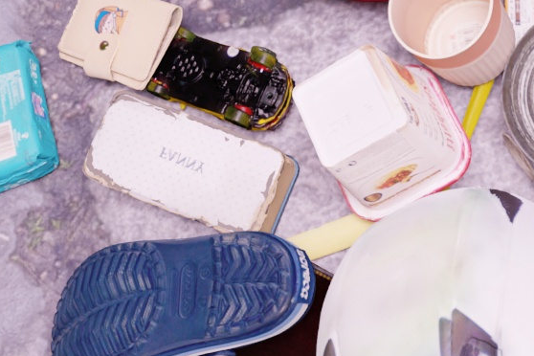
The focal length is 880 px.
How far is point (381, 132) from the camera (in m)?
0.649
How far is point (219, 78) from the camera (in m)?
0.766
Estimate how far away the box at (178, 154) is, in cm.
76.3
